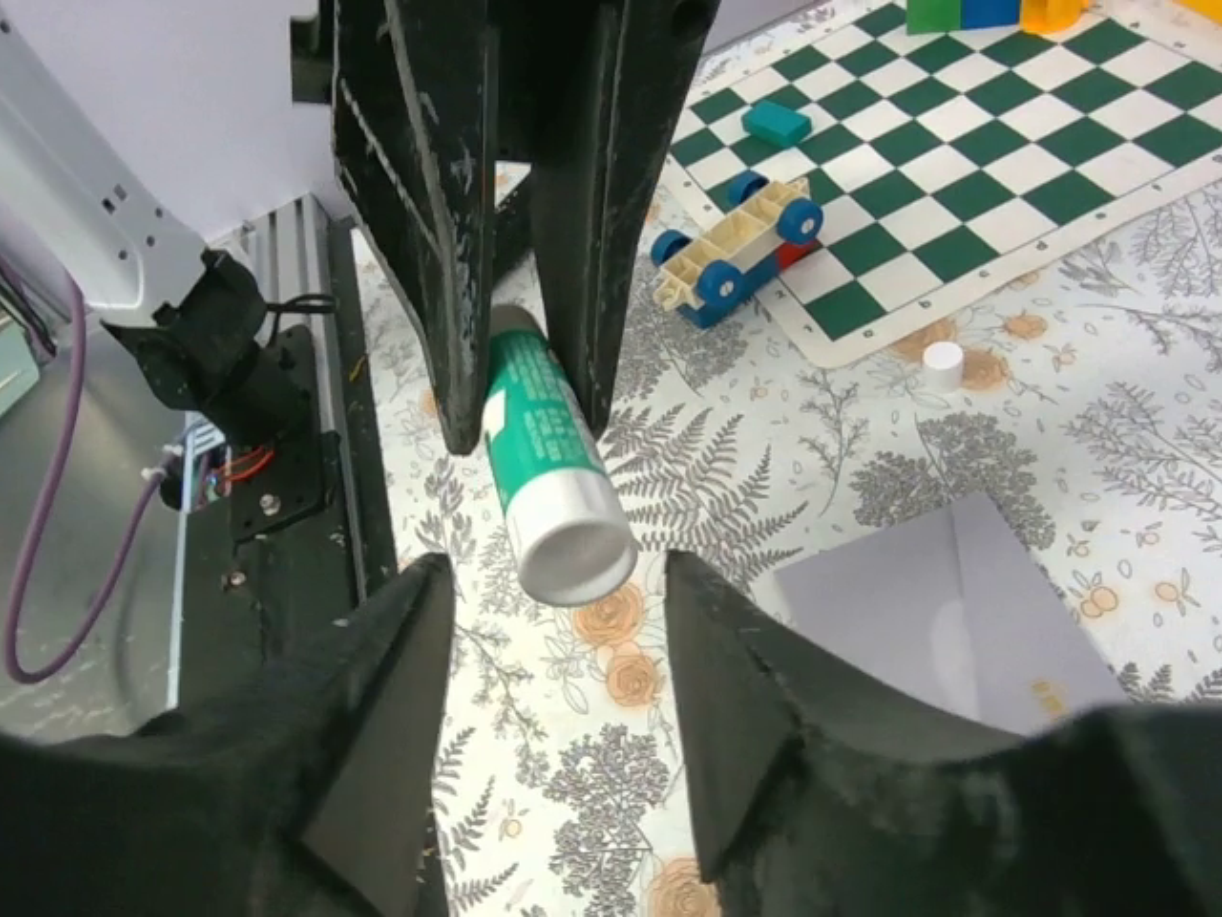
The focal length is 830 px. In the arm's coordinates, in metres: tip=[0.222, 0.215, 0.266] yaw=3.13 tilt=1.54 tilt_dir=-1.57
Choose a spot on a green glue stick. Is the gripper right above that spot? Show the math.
Green glue stick: at (568, 526)
Where the gripper would land: (557, 569)
Error right in the picture ≈ 0.010 m
Error up in the picture ≈ -0.009 m (measured in the arm's xy plane; from this camera angle, the point appears above the landing spot)
Picture right, in the arm's axes = (cos(yaw), sin(yaw)) = (cos(3.13), sin(3.13)) = (-1.000, 0.012)
Picture up, in the arm's axes = (-sin(yaw), cos(yaw)) = (-0.012, -1.000)
Move = error right × picture right + error up × picture up = 0.010 × (-1.000, 0.012) + (-0.009) × (-0.012, -1.000) = (-0.010, 0.009) m
New position = tip + move = (0.222, 0.215) + (-0.010, 0.009) = (0.212, 0.224) m
Distance to move = √((-0.010)² + 0.009²) = 0.013 m
Lined up (within 0.02 m)? 0.013 < 0.02, so yes
